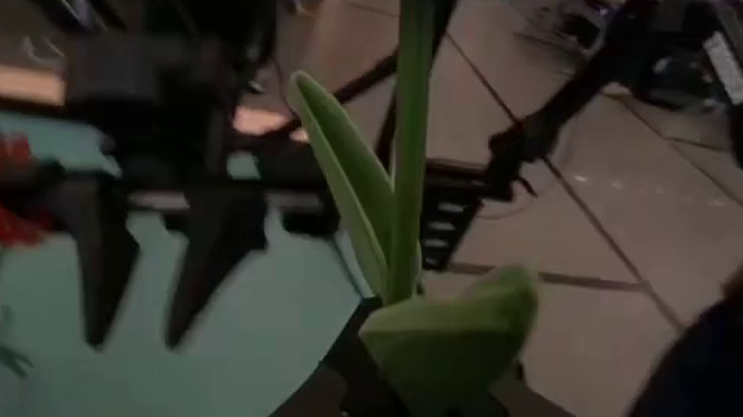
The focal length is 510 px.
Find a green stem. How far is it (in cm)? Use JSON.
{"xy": [408, 229], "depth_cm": 9.5}
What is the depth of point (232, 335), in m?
0.56
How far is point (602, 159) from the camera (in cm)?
376.4
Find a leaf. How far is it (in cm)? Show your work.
Location: (442, 344)
Endpoints: (386, 379), (534, 289)
Size in the image = √((534 - 386)² + (379 - 289)²) = 173 px
Physical size ≈ 2.4 cm
Distance = focal length × physical size / size in the image = 510 × 2.4 / 173 = 7.1 cm
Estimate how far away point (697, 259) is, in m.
3.02
